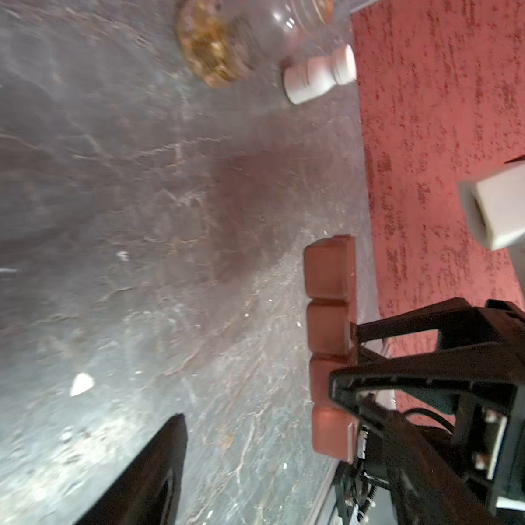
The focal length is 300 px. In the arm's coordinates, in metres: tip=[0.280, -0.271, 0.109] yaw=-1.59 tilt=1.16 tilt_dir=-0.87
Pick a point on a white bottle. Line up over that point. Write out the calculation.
White bottle: at (310, 79)
Going straight down, the gripper lands at: (102, 395)
Offset right in the image ≈ 0.166 m
Offset up in the image ≈ 0.269 m
Image right, in the arm's axes = (cos(yaw), sin(yaw)) = (cos(-1.59), sin(-1.59)) = (-0.019, -1.000)
Image up, in the arm's axes = (-sin(yaw), cos(yaw)) = (1.000, -0.019)
Move = offset right * image right + offset up * image up = 0.166 * (-0.019, -1.000) + 0.269 * (1.000, -0.019) = (0.266, -0.171) m
New position = tip + move = (0.280, -0.271) + (0.266, -0.171) = (0.546, -0.442) m
Length of the move = sqrt(0.266^2 + (-0.171)^2) = 0.316 m
Lined up before the move (within 0.02 m)? 0.316 >= 0.02, so no
